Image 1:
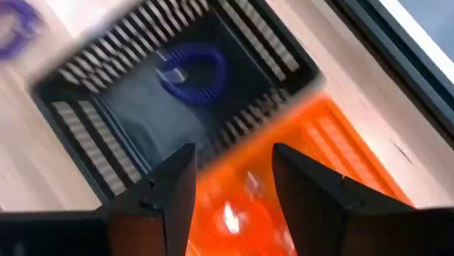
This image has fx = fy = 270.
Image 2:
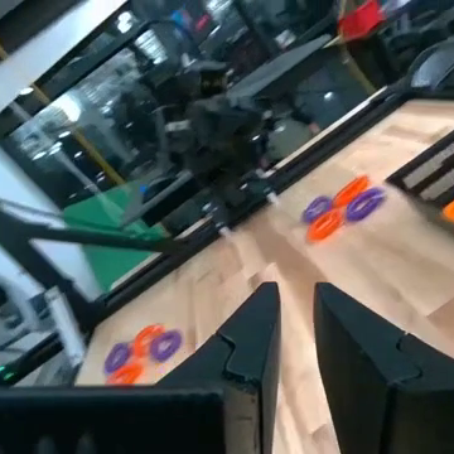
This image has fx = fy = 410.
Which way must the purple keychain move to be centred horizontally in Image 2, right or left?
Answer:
left
